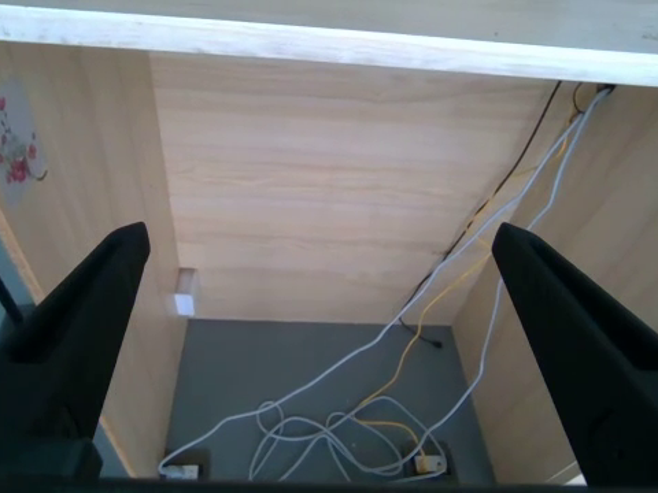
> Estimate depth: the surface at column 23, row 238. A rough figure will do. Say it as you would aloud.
Thirty-five centimetres
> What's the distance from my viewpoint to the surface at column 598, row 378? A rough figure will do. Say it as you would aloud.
Nine centimetres
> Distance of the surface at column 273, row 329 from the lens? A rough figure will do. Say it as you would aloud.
One hundred eighteen centimetres
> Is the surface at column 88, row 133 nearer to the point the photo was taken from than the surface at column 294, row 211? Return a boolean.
True
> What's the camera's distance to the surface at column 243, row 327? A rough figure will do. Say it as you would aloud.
One hundred seventeen centimetres
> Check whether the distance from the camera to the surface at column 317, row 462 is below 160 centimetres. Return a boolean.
True
